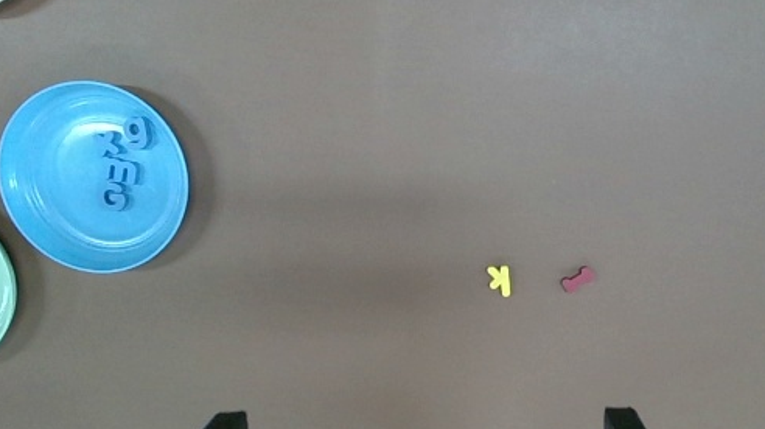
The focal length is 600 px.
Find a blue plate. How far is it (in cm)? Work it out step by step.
Pixel: (92, 167)
Edges: (92, 83), (92, 271)
Span in the image = 271 - 83 = 188 px
Physical span ≈ 19.6 cm
Depth = focal length · physical span / span in the image = 600 · 19.6 / 188 = 62.6 cm
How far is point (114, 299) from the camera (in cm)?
66.1
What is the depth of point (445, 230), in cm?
63.5
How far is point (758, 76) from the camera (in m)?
0.60
